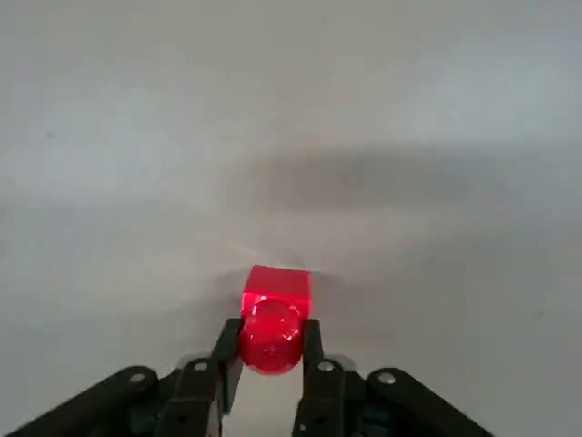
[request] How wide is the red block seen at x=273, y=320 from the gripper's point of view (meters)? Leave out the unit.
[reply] 0.027
